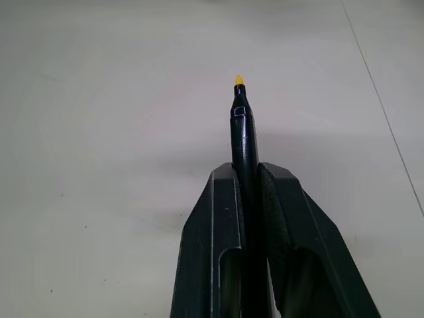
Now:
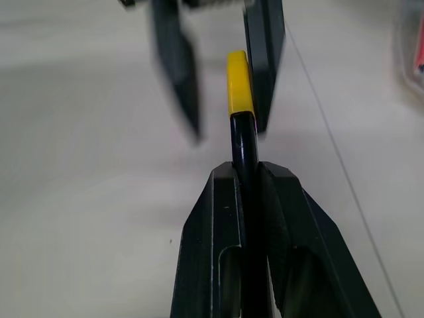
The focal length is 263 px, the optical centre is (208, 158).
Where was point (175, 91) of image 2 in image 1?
moved
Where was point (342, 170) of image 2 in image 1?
[400, 174]
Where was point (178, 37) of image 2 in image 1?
moved
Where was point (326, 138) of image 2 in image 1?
[385, 139]
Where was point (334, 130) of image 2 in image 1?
[392, 132]
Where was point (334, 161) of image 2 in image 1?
[392, 164]
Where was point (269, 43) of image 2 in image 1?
moved
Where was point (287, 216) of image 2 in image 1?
on the gripper
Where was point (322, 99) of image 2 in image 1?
[381, 97]
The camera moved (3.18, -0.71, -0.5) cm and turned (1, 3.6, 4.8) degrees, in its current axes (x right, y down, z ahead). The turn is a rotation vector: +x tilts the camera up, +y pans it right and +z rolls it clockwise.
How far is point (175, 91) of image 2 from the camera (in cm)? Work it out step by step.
Match in image 1: it moved, so can't triangulate
Depth by eye ≈ 11.1 cm
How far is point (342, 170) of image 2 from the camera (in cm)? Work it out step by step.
Match in image 1: (400, 174)
Lens distortion: small
Without the rotation = (400, 174) rotated by (-1, -3.6, -4.8) degrees = (377, 163)
Parallax in x = 377 − 342 = 35 px
Pixels from centre = 377 − 208 = 169 px
Depth = (focal length × move right − pixels from centre × move ahead) / parallax = (263 × 3.18 − 169 × (-0.5)) / 35 = (836.34 − (-84.5)) / 35 = 920.84 / 35 = 26.3 cm
